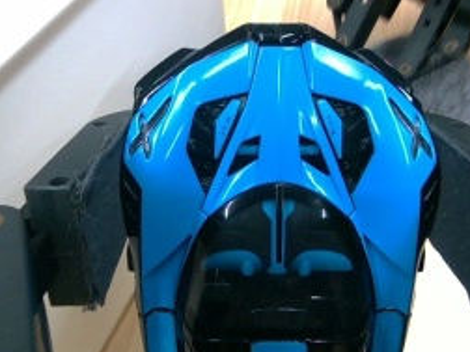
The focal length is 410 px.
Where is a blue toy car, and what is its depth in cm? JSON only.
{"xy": [280, 172], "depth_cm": 7.6}
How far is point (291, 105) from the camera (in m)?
0.078
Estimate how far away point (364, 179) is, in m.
0.077
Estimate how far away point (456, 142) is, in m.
0.082
